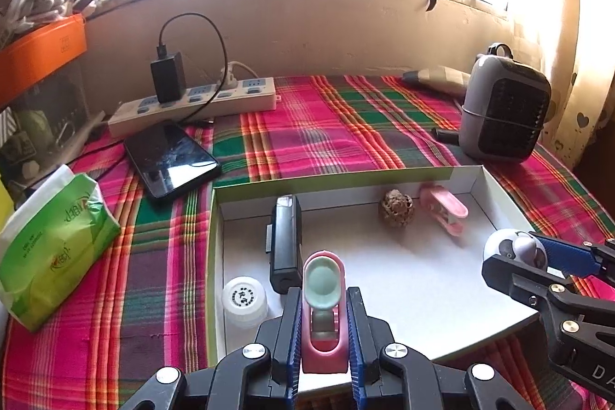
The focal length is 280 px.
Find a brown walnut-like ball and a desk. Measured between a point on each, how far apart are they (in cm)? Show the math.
Brown walnut-like ball: pixel (396, 208), depth ≈ 20.8 cm
Desk: pixel (323, 141), depth ≈ 30.5 cm
Difference across the image ≈ 9.6 cm
Depth difference = 30.5 − 20.8 = 9.7 cm
Total distance = √(difference across the image² + depth difference²) = √(9.6² + 9.7²) = 13.6 cm
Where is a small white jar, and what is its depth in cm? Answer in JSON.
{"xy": [244, 303], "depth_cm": 15.3}
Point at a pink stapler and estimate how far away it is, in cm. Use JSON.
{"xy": [443, 210], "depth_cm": 21.6}
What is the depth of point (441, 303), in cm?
18.0
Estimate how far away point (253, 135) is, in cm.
30.7
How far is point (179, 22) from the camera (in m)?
0.356
